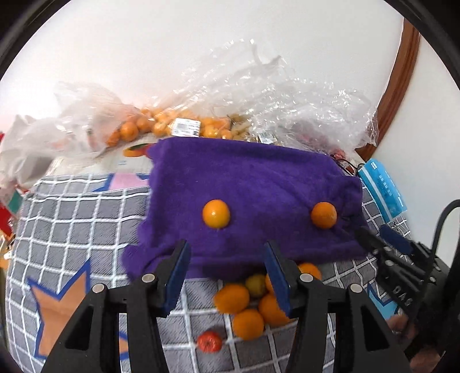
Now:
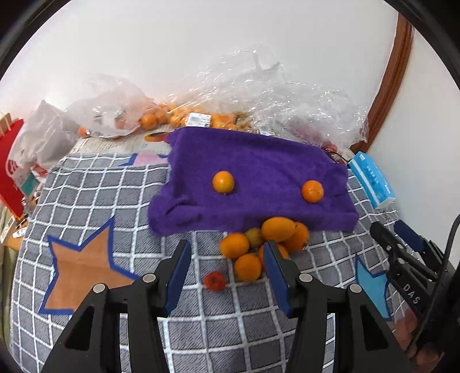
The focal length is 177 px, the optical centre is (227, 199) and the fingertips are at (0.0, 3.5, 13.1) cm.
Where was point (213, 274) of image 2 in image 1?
[208, 336]
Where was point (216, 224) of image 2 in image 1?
[209, 269]
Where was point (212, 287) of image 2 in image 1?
[207, 349]
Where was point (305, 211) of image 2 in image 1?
[315, 243]
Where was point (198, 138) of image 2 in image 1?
[186, 151]
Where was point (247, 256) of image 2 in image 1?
[246, 313]
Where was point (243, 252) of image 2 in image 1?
[242, 308]
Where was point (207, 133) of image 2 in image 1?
[196, 145]
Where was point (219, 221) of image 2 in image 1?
[211, 265]
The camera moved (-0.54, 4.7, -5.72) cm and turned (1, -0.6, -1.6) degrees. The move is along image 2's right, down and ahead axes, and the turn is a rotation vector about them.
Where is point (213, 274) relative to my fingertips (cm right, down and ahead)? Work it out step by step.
In image 1: (208, 336)
Lens distortion: too large to triangulate
Depth by eye ≈ 18.2 cm
Right of the camera ≈ -1.5 cm
Down from the camera ≈ 8.3 cm
From the fingertips = (right, down, depth) - fingertips = (-1.5, 8.3, 18.2) - (0.0, 3.5, 13.1) = (-1.5, 4.8, 5.1) cm
Between the fingers? no
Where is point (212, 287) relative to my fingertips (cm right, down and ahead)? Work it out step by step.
In image 1: (207, 349)
Lens distortion: too large to triangulate
Depth by eye ≈ 17.5 cm
Right of the camera ≈ -1.6 cm
Down from the camera ≈ 9.6 cm
From the fingertips = (right, down, depth) - fingertips = (-1.6, 9.6, 17.5) - (0.0, 3.5, 13.1) = (-1.6, 6.1, 4.4) cm
Between the fingers? no
